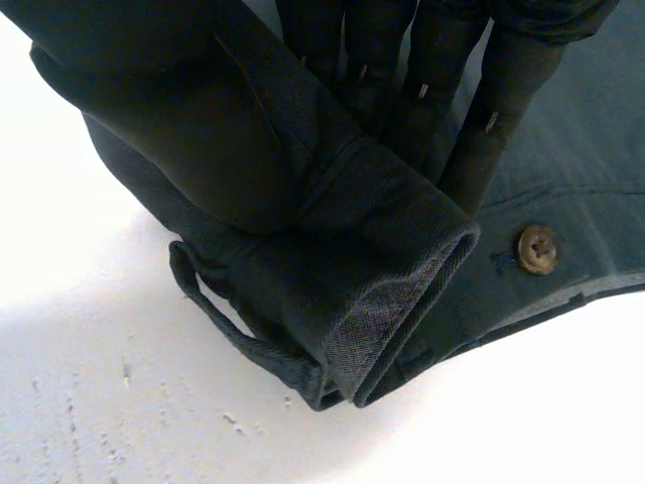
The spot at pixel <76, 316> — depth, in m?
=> 0.102 meters.
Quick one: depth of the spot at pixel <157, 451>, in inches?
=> 3.9 inches.
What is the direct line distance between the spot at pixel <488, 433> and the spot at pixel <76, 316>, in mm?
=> 126 millimeters.
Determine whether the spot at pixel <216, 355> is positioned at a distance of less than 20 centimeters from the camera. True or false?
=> True.
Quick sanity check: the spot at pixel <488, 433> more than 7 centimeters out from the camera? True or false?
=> True.
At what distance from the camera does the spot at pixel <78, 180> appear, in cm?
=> 10.8 centimeters.
